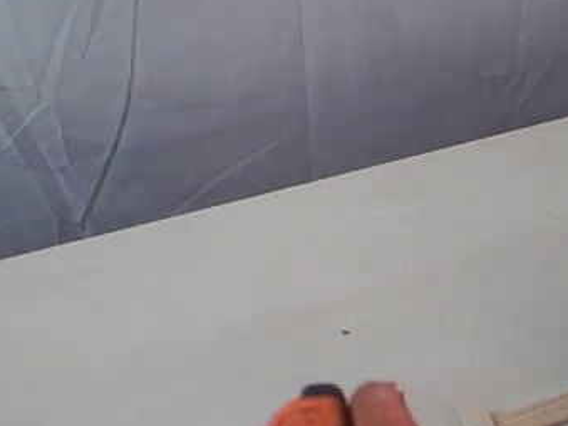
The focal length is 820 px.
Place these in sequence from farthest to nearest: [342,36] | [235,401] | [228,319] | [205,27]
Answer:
[342,36]
[205,27]
[228,319]
[235,401]

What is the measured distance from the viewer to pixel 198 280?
0.657 m

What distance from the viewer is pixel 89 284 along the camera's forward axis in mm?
661

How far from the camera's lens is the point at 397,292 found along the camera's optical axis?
0.630 metres

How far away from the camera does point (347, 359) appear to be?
57.6cm

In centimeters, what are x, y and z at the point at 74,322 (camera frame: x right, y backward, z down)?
(-15.4, -62.5, 8.1)

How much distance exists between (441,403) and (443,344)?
0.055 metres

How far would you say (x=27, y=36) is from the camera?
733 mm

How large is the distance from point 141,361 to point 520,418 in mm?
262

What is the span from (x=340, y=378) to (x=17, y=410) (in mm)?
214

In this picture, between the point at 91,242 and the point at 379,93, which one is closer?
the point at 91,242

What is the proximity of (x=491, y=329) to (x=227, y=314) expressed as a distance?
0.645 ft

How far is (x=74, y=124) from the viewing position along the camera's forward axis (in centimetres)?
79.5

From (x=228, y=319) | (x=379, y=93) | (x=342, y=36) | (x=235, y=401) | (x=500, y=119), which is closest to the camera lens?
(x=235, y=401)

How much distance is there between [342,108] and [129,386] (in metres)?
0.421

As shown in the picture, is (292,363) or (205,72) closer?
(292,363)

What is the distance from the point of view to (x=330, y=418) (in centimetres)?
10.1

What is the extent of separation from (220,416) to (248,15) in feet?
1.316

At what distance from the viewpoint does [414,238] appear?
0.686 meters

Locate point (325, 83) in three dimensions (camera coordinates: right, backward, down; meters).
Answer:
(0.044, -0.854, -0.135)

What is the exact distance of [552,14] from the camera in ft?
2.945

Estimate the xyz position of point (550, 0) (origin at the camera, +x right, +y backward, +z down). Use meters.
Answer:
(0.290, -0.887, -0.231)

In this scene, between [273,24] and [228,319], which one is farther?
[273,24]
